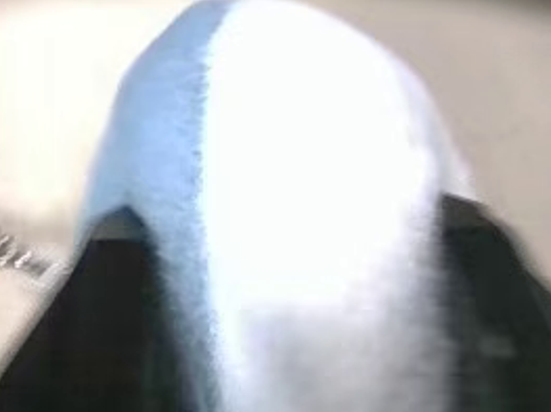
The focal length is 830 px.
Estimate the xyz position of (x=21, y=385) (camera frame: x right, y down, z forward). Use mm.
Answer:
(-19, 14, 63)

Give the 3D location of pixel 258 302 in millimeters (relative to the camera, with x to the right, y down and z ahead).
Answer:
(-2, 8, 72)

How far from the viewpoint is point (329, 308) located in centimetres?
7.3

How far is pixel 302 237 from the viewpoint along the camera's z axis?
75mm

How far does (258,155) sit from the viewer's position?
0.258ft

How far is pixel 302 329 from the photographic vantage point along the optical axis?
0.235ft

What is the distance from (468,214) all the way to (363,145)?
0.042 feet

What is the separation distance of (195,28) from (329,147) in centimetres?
2.2

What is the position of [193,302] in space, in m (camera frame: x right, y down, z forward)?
(-0.007, 0.008, 0.073)

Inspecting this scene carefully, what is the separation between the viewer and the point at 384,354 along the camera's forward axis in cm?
7.2

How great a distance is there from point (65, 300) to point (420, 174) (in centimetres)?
3.6

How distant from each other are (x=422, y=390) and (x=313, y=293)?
0.01m

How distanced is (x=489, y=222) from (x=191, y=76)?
0.03m

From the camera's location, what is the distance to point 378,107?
8.6 cm

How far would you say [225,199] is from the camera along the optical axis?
0.08 meters

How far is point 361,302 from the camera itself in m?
0.07

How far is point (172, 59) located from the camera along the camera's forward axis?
8.9 centimetres
